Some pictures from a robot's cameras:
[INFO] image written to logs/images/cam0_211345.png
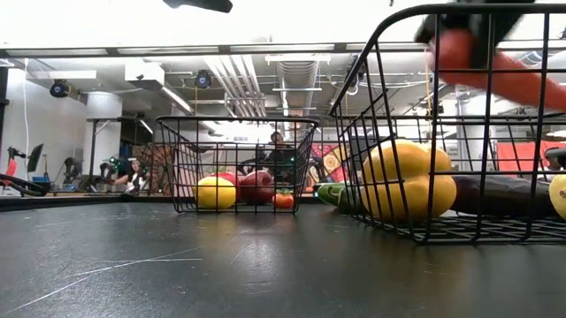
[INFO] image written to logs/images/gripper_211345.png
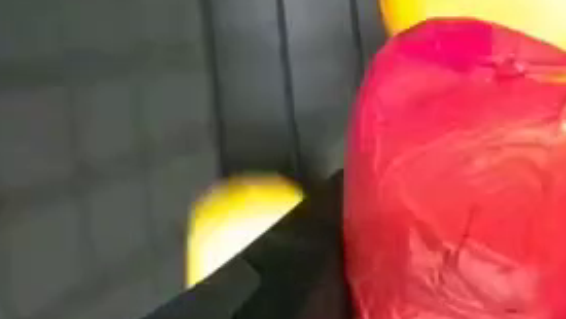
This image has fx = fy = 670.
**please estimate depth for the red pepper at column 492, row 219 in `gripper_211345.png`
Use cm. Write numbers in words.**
Seven centimetres.

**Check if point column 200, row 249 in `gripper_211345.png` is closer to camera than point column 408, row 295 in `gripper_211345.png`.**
No.

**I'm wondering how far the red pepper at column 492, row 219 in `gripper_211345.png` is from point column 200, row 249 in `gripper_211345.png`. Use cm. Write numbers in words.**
Fifteen centimetres.

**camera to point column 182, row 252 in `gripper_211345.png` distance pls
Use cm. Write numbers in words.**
Twenty-five centimetres.

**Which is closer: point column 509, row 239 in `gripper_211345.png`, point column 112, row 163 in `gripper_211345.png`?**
Point column 509, row 239 in `gripper_211345.png`.

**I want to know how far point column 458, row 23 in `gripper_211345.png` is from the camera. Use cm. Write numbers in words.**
Eight centimetres.

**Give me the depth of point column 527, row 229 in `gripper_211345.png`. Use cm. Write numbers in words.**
Seven centimetres.

